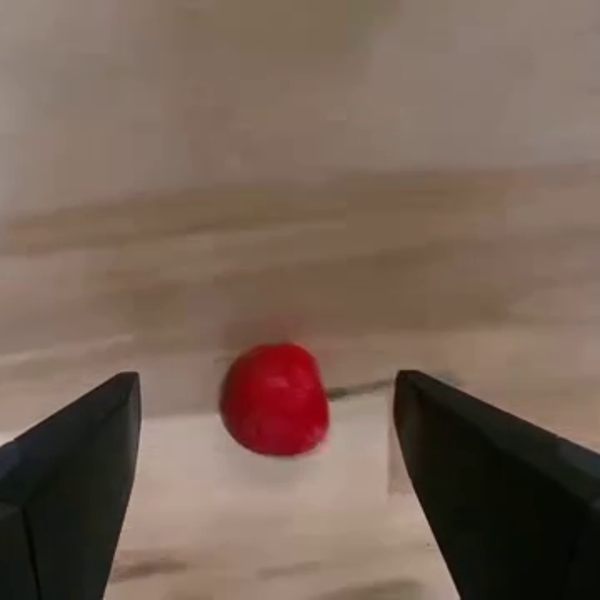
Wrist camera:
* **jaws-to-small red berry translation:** 1 mm to the left / 1 mm down / 2 mm back.
